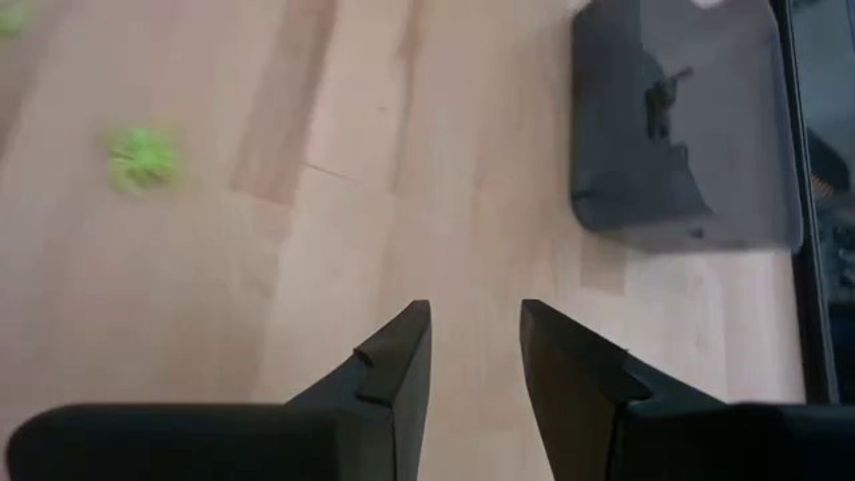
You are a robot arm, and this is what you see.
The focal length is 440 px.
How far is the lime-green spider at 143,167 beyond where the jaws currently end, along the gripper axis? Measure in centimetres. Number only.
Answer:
6.4
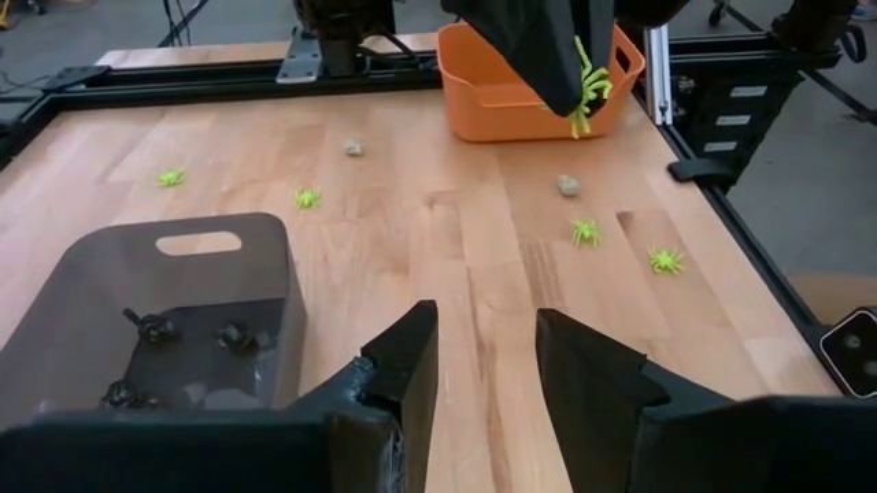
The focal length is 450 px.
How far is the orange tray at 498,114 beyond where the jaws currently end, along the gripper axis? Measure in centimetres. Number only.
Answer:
37.9
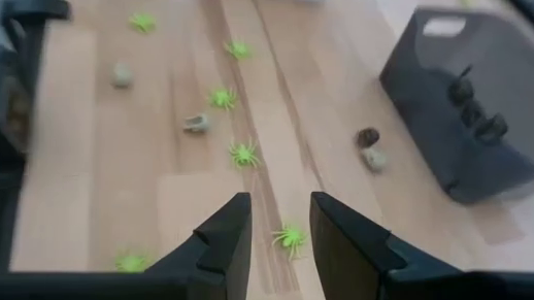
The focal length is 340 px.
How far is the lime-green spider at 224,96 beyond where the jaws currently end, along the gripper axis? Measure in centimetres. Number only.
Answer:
22.3
